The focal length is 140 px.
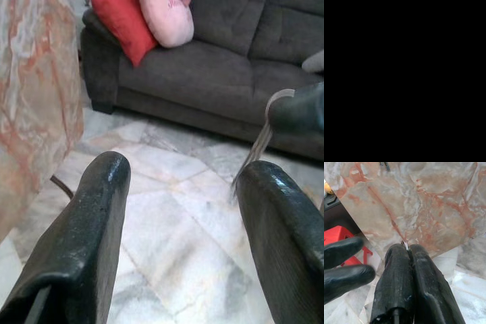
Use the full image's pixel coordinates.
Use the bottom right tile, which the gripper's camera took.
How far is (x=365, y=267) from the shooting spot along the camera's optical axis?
4.73 inches

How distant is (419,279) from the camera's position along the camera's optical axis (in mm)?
61

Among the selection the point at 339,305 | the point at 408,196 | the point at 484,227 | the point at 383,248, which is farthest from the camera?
the point at 339,305

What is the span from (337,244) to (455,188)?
567mm

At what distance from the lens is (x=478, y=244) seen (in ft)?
3.271

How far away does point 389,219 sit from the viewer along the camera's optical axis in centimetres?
59.1

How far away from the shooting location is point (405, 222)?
2.026 ft

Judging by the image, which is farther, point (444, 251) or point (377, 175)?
point (444, 251)

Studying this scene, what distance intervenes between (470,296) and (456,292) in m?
0.079

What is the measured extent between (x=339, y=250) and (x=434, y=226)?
1.841ft

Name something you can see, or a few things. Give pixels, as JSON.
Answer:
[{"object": "key ring", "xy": [404, 243]}]

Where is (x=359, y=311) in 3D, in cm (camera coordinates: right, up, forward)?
(-33.1, -49.3, 98.5)

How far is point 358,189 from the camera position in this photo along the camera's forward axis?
491 mm

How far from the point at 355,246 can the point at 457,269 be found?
0.884m

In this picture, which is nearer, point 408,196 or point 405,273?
point 405,273

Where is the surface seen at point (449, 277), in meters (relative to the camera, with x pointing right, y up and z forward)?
(0.289, -0.230, 0.913)

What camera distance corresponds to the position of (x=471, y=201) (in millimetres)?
648

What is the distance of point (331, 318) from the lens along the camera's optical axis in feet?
3.380
